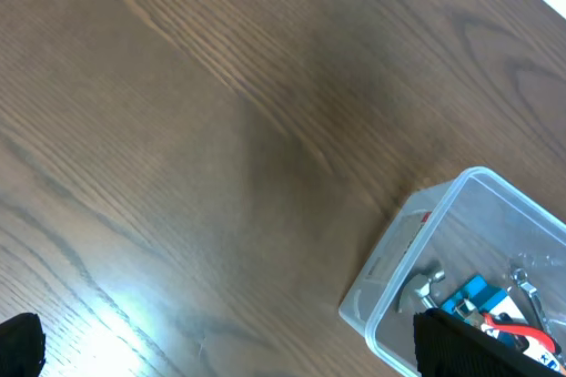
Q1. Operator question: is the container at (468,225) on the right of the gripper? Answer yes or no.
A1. yes

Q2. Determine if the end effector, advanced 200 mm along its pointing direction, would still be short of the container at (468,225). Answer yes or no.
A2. yes

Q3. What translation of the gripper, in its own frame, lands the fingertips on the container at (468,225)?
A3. 256 mm right; 131 mm down; 279 mm forward

